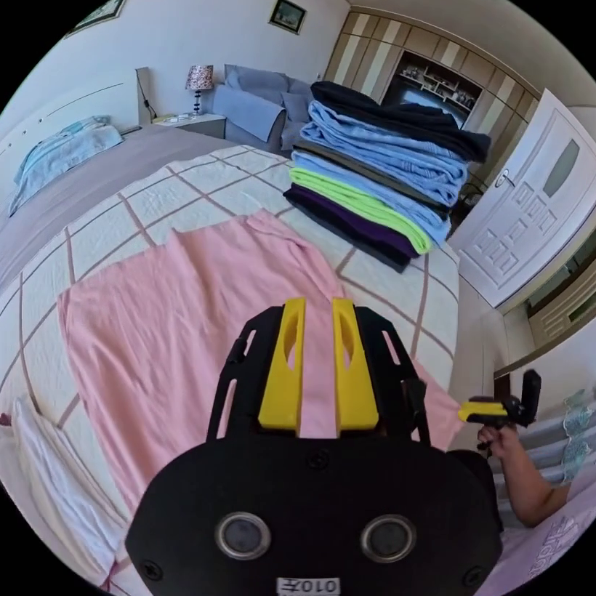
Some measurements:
**I need to know which is nearer the camera, the point at (x=440, y=157) or the point at (x=481, y=274).
A: the point at (x=440, y=157)
B: the point at (x=481, y=274)**
A

**nearer the camera? the point at (x=251, y=299) or the point at (x=307, y=414)
A: the point at (x=307, y=414)
B: the point at (x=251, y=299)**
A

**From this vantage point, how far off is the point at (x=459, y=241)?
A: 56 in
B: 38 in
C: 83 in
D: 123 in**
A

**Relative to the camera, is the point at (x=406, y=131) nearer than the point at (x=268, y=483)?
A: Yes
B: No**
B

**What is the distance between the point at (x=406, y=131) and the point at (x=307, y=414), measured point to point?
A: 18 in
B: 28 in
C: 11 in**
A

**What's the as-the-crow-flies distance from the point at (x=481, y=274) to the point at (x=251, y=299)?
A: 28 in
B: 48 in
C: 82 in**
C

